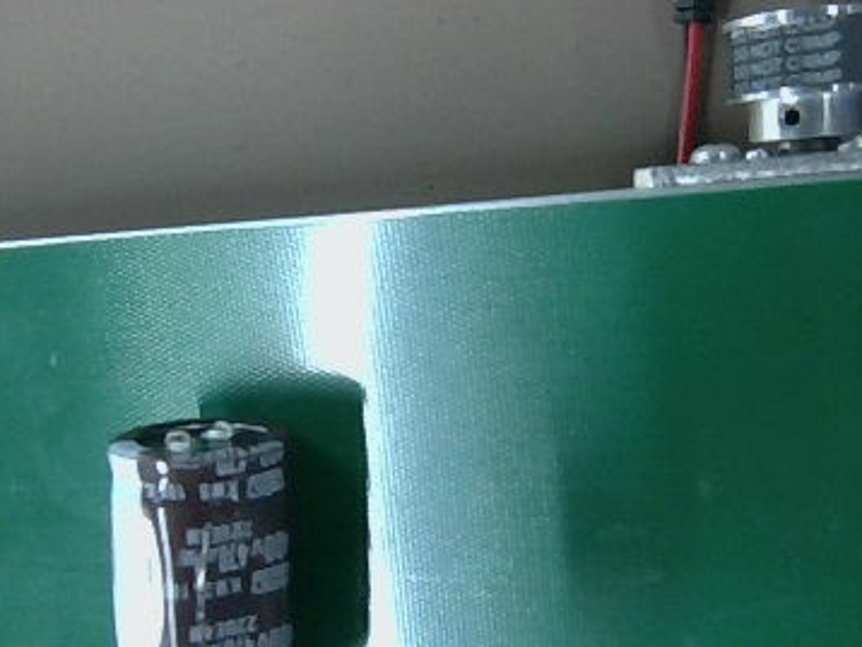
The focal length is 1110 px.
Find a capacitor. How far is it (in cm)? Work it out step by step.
Pixel: (201, 530)
Edges: (113, 592), (286, 580)
Size in pixels = √((286 − 113)² + (592 − 580)²) = 173 px
True size ≈ 2.9 cm
Depth = focal length × true size ÷ size in pixels = 1110 × 2.9 ÷ 173 = 18.6 cm
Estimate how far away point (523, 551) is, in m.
0.19
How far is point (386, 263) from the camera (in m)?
0.19
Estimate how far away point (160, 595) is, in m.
0.18
